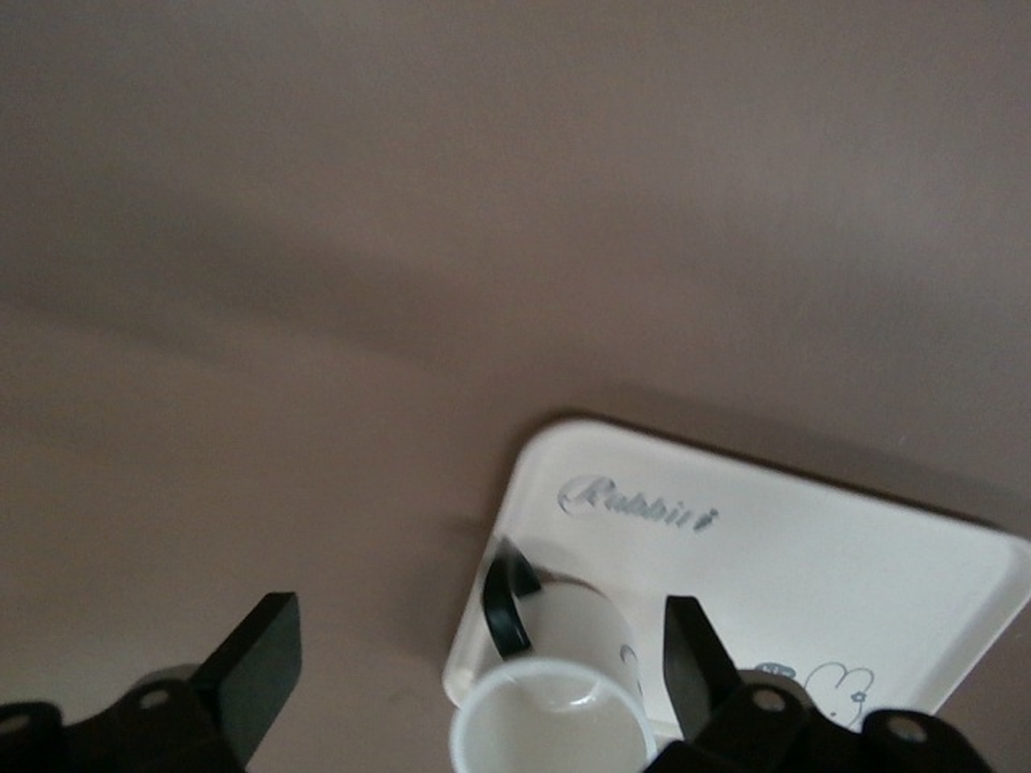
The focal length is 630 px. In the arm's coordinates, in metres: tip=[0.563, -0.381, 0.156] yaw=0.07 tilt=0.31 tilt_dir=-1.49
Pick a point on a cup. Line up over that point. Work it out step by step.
Cup: at (556, 719)
Spot straight below the gripper: (496, 392)
Gap right in the image ≈ 0.026 m
Gap up in the image ≈ -0.162 m
Image right, in the arm's axes = (cos(yaw), sin(yaw)) = (cos(0.07), sin(0.07)) = (0.998, 0.070)
Image up, in the arm's axes = (-sin(yaw), cos(yaw)) = (-0.070, 0.998)
Move = gap right · image right + gap up · image up = 0.026 · (0.998, 0.070) + (-0.162) · (-0.070, 0.998) = (0.037, -0.160) m
New position = tip + move = (0.563, -0.381) + (0.037, -0.160) = (0.600, -0.541) m
Distance to move = √(0.037² + (-0.160)²) = 0.164 m
Lined up before the move (within 0.02 m)? 0.164 ≥ 0.02, so no
